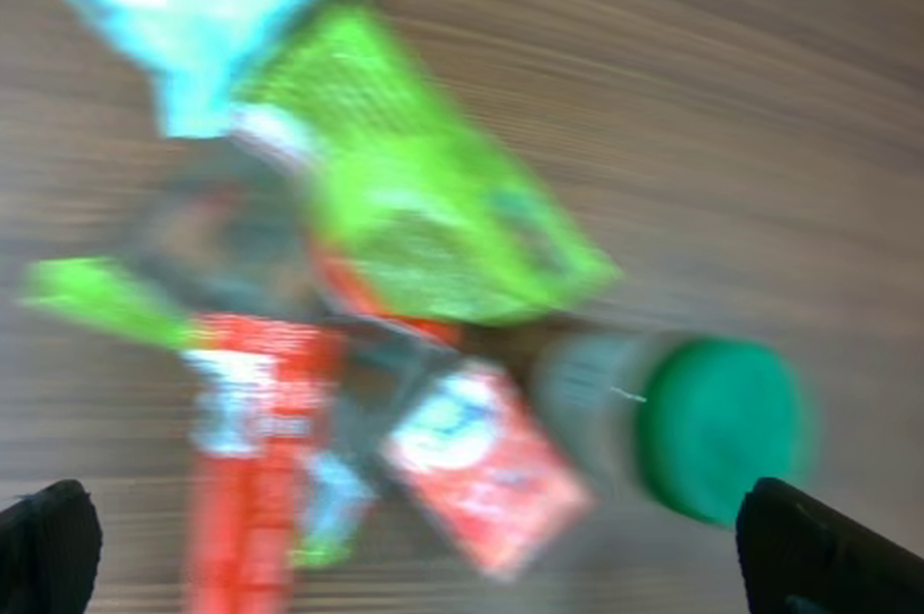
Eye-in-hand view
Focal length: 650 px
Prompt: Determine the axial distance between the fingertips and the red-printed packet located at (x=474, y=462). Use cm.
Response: 12.0 centimetres

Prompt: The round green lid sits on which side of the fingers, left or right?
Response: Right

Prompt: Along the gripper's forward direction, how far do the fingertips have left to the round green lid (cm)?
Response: 10.5 centimetres

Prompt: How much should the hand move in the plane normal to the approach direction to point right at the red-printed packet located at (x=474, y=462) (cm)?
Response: 2.0 centimetres to the right, then 9.4 centimetres down

